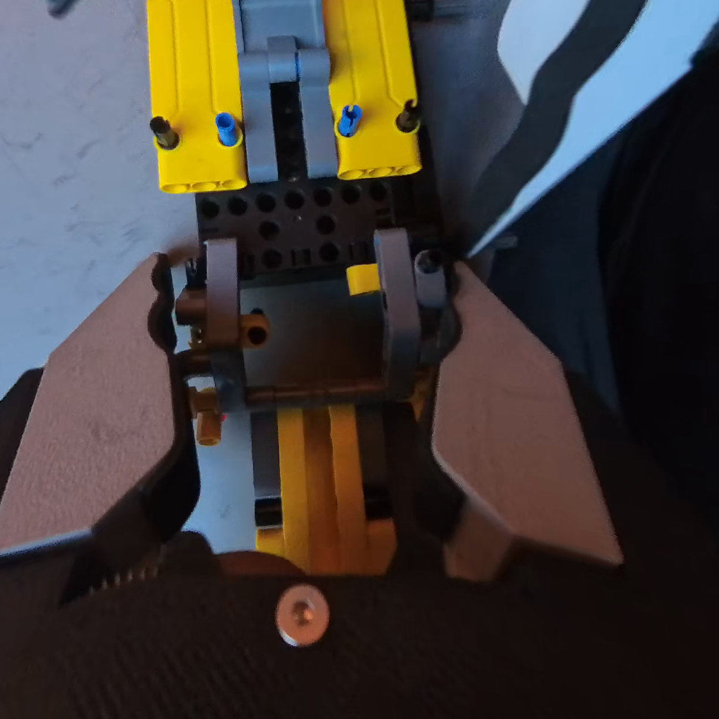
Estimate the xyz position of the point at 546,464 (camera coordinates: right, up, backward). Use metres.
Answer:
(0.028, -0.015, -0.078)

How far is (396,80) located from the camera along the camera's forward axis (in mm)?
116

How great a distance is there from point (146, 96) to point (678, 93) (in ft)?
0.88

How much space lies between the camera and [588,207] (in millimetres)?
252

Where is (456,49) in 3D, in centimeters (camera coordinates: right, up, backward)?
(3.4, 11.3, -15.4)

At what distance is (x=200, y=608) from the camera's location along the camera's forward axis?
53 mm

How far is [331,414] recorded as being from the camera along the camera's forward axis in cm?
13.5

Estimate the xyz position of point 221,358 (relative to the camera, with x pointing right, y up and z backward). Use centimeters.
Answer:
(-3.6, 0.1, -11.2)

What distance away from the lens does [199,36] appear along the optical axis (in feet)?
0.35

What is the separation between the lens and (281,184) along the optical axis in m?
0.12

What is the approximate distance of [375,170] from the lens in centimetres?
12.0

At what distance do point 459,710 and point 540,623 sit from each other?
1.3 cm

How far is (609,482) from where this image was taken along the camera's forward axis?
0.08m

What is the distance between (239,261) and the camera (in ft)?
0.38

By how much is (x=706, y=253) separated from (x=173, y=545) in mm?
249
